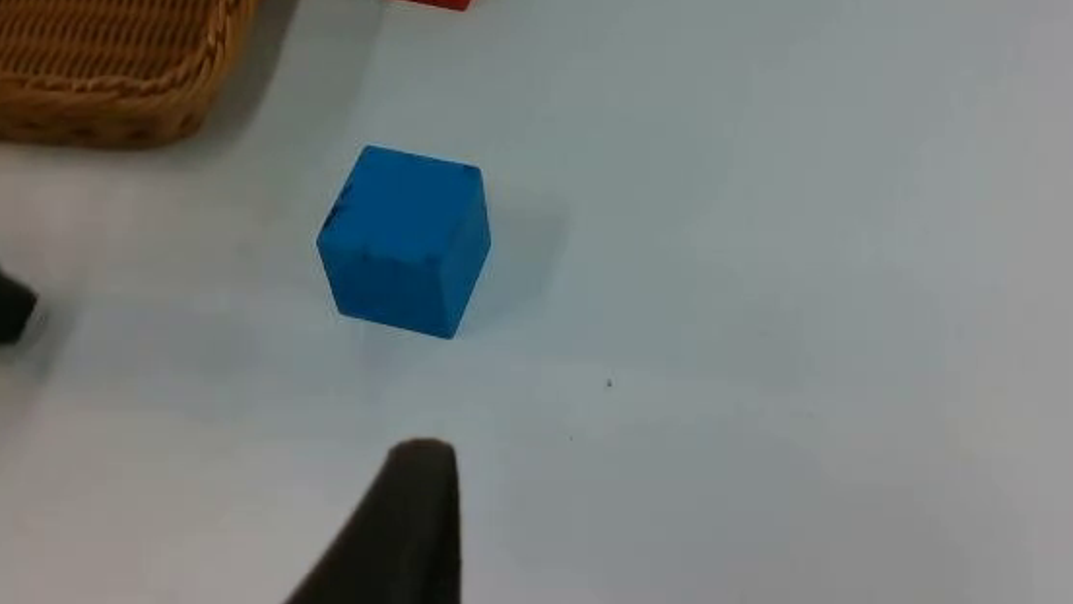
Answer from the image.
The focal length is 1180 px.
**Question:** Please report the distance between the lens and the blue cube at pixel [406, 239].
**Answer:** 0.43 m

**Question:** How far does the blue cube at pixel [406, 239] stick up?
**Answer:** 0.05 m

